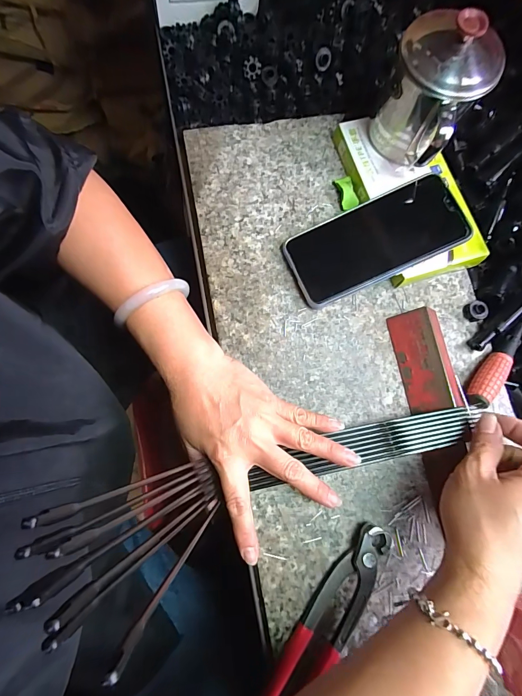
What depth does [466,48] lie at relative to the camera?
281 millimetres

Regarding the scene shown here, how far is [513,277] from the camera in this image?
355 millimetres

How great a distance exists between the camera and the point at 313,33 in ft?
1.267

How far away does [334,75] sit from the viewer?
0.388 m

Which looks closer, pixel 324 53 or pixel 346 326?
pixel 346 326

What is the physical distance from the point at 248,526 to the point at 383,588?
0.427ft

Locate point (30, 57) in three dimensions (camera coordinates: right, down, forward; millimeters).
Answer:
(-580, -722, 858)

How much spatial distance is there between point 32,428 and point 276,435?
0.176m

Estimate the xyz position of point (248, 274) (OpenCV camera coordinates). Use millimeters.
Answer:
(-15, -70, 336)

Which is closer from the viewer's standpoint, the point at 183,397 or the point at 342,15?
the point at 183,397

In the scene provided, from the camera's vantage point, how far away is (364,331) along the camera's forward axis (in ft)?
1.107

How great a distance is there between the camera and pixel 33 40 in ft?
2.677

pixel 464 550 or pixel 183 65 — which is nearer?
pixel 464 550

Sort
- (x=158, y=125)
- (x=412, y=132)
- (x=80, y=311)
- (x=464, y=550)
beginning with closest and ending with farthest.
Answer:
(x=464, y=550) < (x=412, y=132) < (x=80, y=311) < (x=158, y=125)

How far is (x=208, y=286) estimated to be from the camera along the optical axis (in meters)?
0.331

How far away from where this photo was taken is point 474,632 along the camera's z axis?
7.67 inches

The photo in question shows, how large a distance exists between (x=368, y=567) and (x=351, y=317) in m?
0.213

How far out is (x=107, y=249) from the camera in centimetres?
26.5

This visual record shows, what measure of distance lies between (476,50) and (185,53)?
285mm

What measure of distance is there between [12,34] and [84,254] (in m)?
0.960

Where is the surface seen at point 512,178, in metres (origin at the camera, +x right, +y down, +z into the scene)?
(0.247, -0.167, 0.367)

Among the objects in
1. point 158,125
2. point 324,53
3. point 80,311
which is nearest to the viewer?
point 324,53

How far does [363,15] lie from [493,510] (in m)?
0.478
